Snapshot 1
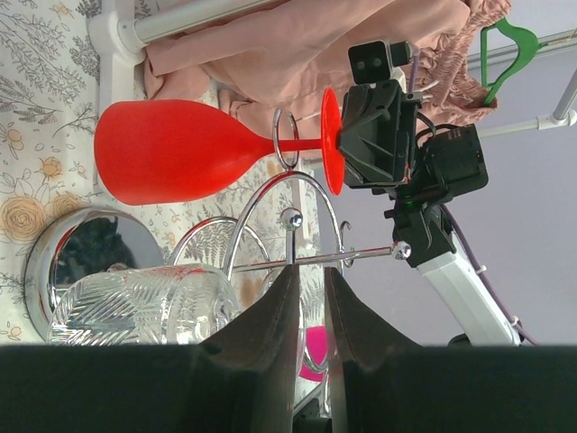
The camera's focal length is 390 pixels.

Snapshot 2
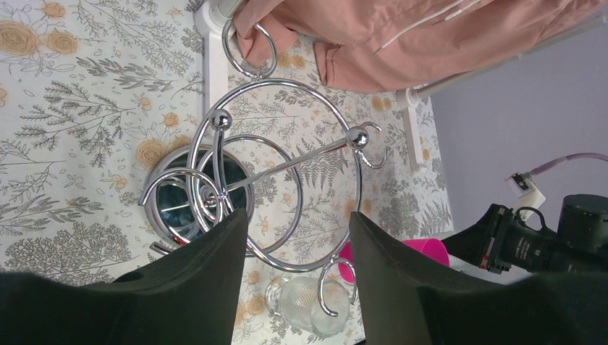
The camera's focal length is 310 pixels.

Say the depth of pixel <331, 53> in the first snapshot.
It's 46.9cm away.
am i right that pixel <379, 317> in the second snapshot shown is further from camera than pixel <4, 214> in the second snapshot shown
no
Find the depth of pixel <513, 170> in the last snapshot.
77.6cm, roughly.
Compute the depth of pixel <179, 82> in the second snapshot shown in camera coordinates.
It's roughly 43.9cm from the lens.
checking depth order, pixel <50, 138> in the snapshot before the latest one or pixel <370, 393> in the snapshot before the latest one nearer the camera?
Looks like pixel <370, 393> in the snapshot before the latest one.
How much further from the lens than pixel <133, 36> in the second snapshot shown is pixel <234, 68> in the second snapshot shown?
I'd say 8.7cm.
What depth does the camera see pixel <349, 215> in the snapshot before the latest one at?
I'd estimate 103.7cm.
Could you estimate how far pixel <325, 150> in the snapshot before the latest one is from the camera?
Around 26.2cm.
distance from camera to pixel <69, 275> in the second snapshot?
32.7cm.
